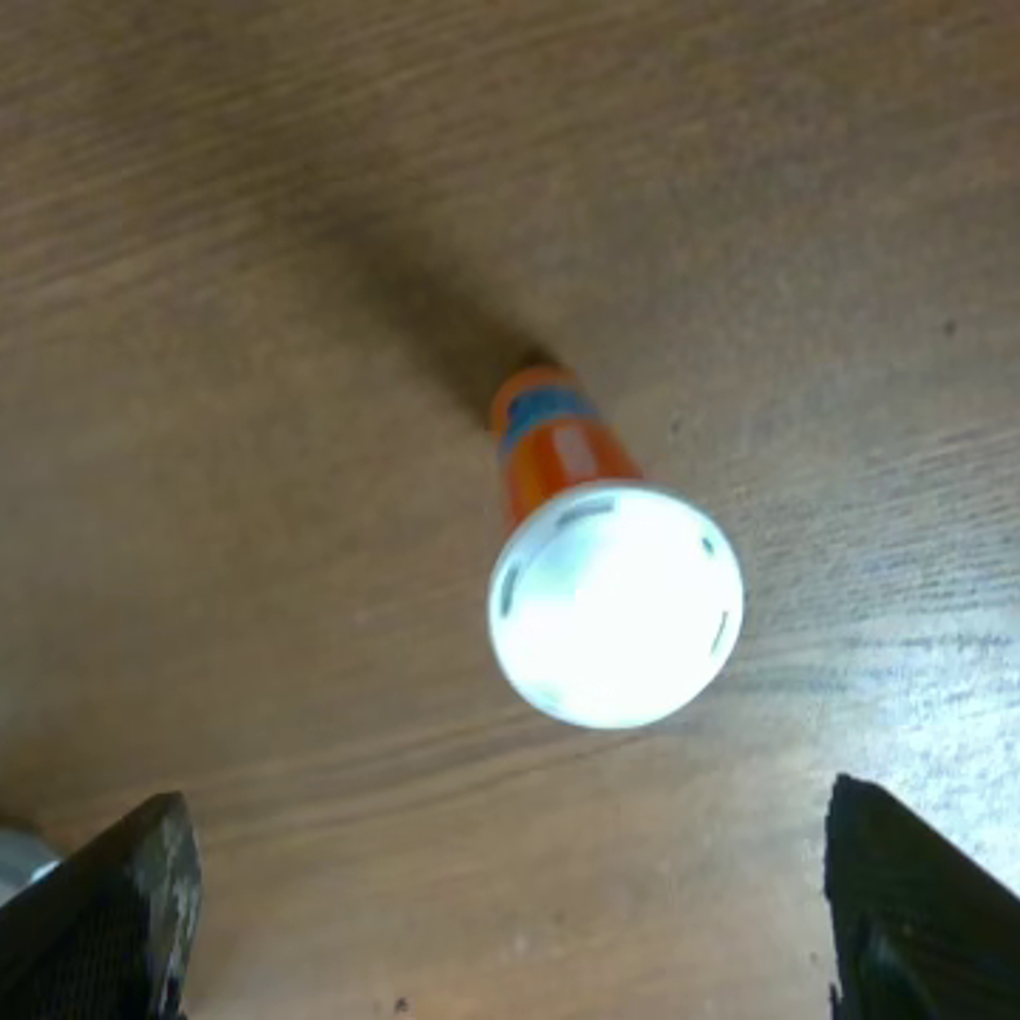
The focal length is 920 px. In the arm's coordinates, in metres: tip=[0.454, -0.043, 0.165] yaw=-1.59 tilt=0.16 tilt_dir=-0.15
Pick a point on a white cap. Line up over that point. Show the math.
White cap: at (613, 579)
Going straight down, the gripper lands at: (467, 467)
Error right in the picture ≈ 0.019 m
Error up in the picture ≈ 0.017 m (measured in the arm's xy plane; from this camera angle, the point appears below the landing spot)
Picture right, in the arm's axes = (cos(yaw), sin(yaw)) = (cos(-1.59), sin(-1.59)) = (-0.019, -1.000)
Picture up, in the arm's axes = (-sin(yaw), cos(yaw)) = (1.000, -0.019)
Move = error right · picture right + error up · picture up = 0.019 · (-0.019, -1.000) + 0.017 · (1.000, -0.019) = (0.017, -0.019) m
Target = tip + move = (0.454, -0.043) + (0.017, -0.019) = (0.471, -0.062) m
Distance to move = √(0.017² + (-0.019)²) = 0.025 m
Lined up already (within 0.02 m)? 0.025 ≥ 0.02, so no
